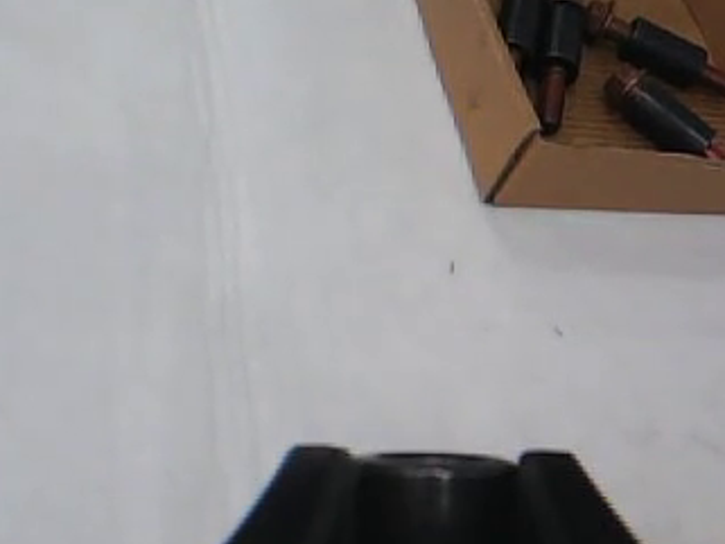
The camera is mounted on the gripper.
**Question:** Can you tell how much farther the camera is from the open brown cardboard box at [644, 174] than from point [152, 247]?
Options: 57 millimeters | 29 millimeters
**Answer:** 57 millimeters

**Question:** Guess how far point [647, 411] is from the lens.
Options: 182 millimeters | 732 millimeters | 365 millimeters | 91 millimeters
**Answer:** 365 millimeters

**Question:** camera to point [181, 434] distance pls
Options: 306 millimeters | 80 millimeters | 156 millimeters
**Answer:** 306 millimeters

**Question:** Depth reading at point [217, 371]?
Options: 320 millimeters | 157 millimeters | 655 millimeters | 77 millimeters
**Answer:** 320 millimeters

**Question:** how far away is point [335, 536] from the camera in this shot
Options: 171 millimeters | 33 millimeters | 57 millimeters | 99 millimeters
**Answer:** 99 millimeters

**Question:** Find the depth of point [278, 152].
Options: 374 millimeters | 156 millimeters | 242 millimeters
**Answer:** 374 millimeters

